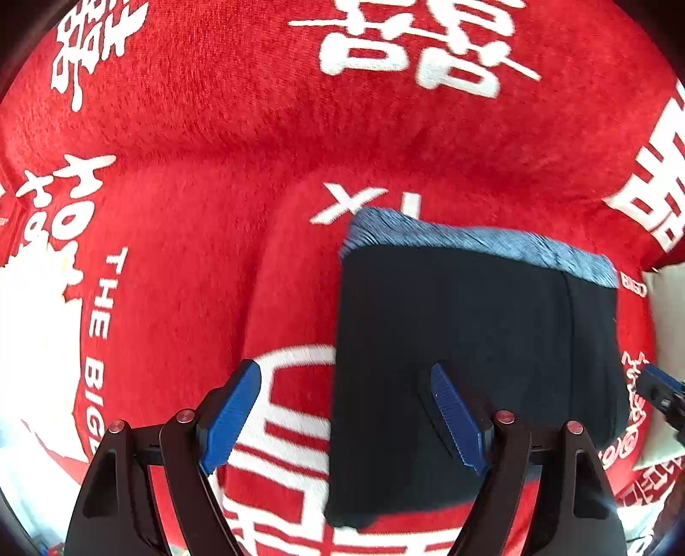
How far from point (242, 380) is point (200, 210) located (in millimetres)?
243

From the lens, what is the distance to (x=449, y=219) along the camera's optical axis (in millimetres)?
257

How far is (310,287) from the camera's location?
0.234 meters

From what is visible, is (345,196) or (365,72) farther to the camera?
(345,196)

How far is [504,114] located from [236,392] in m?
0.306

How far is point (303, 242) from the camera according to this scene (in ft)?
0.827

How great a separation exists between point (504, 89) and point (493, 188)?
0.440ft

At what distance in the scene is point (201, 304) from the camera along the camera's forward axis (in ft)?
0.769

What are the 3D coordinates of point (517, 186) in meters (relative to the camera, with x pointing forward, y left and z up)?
(0.266, -0.222, 0.132)

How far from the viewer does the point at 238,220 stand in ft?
0.869

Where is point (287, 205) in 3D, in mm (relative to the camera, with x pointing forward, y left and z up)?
(272, 60, 91)

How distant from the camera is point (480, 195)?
0.878ft

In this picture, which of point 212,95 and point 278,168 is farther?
point 278,168

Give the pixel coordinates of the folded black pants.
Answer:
[471,342]

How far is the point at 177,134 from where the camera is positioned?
0.780 feet

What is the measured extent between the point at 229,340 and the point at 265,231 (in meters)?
0.117

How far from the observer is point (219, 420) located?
0.074 metres
